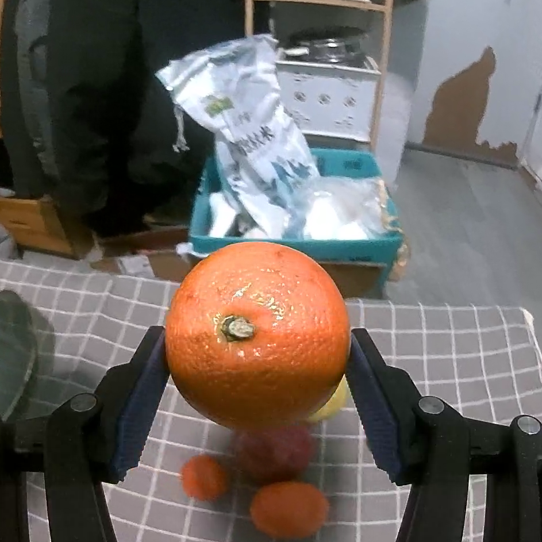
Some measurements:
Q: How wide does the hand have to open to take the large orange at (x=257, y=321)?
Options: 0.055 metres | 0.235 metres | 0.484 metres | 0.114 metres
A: 0.055 metres
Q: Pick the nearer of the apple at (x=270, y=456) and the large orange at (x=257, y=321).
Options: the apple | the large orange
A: the large orange
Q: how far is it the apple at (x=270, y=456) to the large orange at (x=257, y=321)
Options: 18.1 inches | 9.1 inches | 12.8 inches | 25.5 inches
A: 9.1 inches
